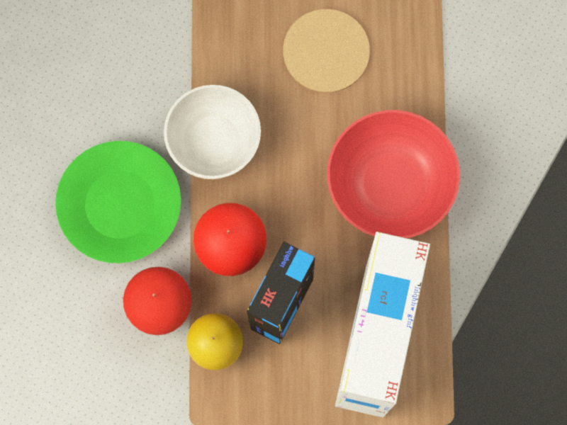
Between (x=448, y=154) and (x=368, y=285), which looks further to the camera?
(x=448, y=154)

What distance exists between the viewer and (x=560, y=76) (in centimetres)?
170.7

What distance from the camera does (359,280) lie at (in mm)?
1656

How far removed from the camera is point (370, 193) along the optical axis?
167.3 centimetres

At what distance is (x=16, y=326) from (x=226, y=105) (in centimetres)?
34.8

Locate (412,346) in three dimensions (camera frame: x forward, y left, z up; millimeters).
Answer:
(1640, -145, -152)

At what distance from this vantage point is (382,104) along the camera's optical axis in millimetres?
1699

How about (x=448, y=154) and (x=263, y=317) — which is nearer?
(x=263, y=317)

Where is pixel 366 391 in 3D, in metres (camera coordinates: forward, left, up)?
(1.418, -0.081, -0.175)

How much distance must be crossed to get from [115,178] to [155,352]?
0.679ft

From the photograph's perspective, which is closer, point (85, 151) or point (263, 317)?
point (263, 317)

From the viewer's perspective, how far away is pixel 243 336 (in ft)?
5.394

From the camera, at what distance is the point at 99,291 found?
165.8cm

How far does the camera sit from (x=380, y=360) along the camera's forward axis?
1424mm

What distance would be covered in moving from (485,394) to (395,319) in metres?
1.139

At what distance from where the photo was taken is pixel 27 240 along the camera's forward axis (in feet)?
5.481

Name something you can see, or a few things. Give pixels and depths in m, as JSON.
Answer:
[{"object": "box", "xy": [281, 292], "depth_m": 1.500}]

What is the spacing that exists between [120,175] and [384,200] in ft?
1.005
